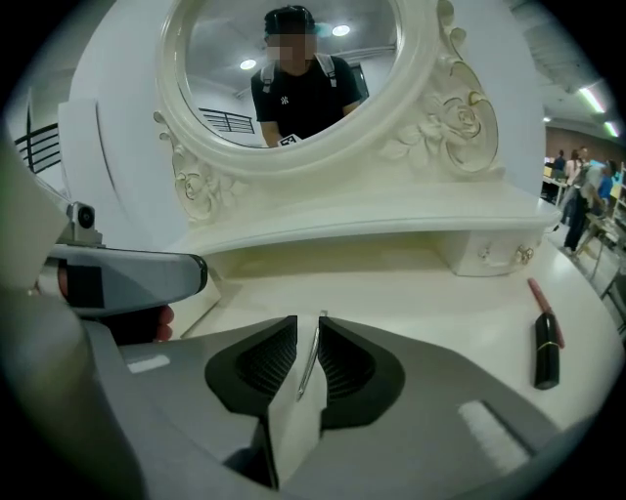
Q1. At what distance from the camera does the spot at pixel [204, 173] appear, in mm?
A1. Approx. 251 millimeters.

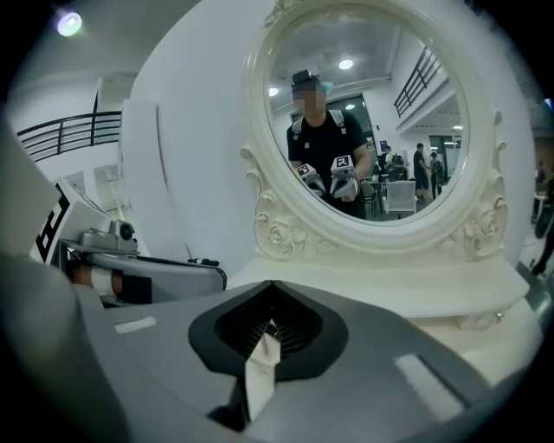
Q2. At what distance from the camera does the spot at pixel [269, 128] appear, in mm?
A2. Approx. 271 millimeters.

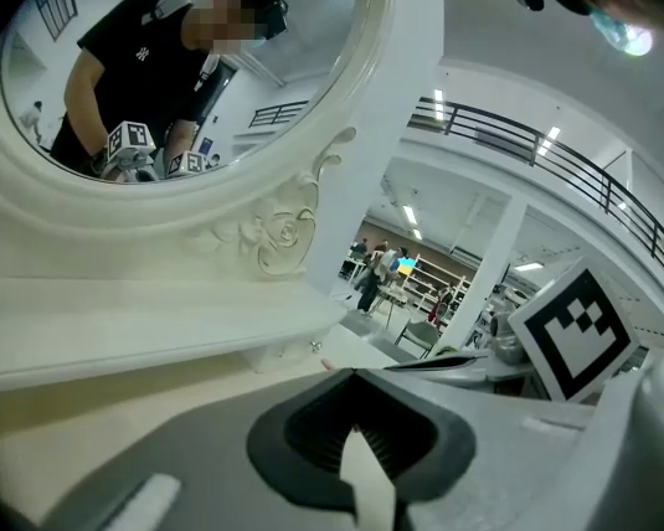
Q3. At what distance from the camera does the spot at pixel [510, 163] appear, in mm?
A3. Approx. 1505 millimeters.

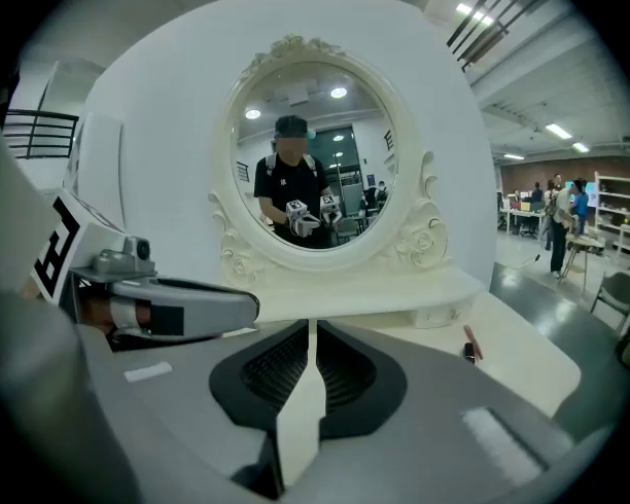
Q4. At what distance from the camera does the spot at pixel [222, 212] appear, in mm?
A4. Approx. 397 millimeters.

